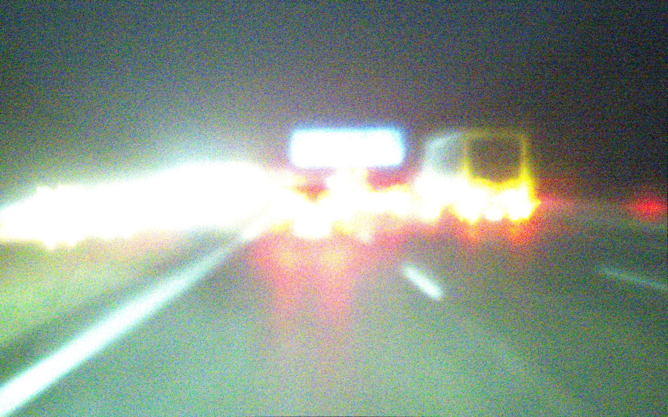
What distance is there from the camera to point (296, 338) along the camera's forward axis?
12.0 m

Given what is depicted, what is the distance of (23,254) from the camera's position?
12.9 meters

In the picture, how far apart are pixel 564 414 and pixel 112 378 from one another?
3585mm

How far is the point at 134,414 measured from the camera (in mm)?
7965

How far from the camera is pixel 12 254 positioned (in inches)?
494

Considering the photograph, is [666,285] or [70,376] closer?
[70,376]

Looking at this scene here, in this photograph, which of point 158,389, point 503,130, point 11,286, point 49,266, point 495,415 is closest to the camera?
point 495,415

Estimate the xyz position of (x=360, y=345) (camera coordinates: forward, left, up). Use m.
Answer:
(11.38, -0.28, -1.35)

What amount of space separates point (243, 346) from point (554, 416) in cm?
403

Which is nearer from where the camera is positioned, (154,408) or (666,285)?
(154,408)

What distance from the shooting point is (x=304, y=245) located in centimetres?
2868

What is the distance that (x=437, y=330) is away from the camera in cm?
1258

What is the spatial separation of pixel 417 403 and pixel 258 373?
1826 millimetres

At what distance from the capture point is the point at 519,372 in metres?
9.91

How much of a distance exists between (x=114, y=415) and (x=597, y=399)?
346cm

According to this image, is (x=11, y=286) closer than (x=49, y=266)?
Yes

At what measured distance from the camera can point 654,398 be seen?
864cm

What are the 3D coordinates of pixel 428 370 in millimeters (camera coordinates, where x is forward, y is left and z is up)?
(9976, -807, -1384)

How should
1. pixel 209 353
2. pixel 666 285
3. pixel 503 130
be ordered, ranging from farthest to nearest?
1. pixel 503 130
2. pixel 666 285
3. pixel 209 353

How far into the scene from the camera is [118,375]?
31.4ft

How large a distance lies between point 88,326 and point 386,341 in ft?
10.9

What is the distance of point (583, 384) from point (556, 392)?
1.62 ft

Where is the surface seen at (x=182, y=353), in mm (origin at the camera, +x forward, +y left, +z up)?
(10743, 1343, -1335)
